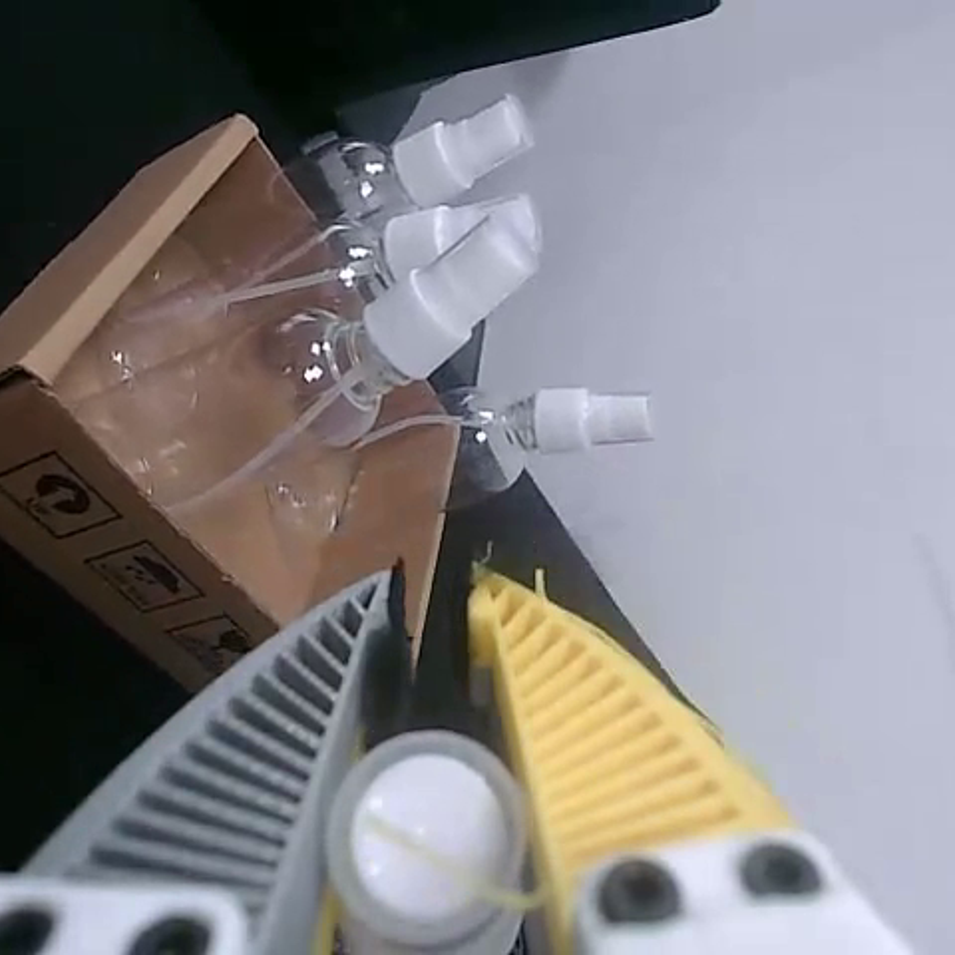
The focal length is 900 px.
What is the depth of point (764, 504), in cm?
102.6
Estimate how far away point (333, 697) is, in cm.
10.5
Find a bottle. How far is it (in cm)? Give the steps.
Position in the image: (359, 180)
Opposite edges: (299, 194), (531, 137)
Span in the image = √((531 − 299)² + (194 − 137)²) = 239 px
Actual span ≈ 7.9 cm
Depth = focal length × actual span / span in the image = 900 × 7.9 / 239 = 29.7 cm
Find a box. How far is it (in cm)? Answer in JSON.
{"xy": [195, 591], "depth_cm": 24.2}
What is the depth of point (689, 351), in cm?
114.6
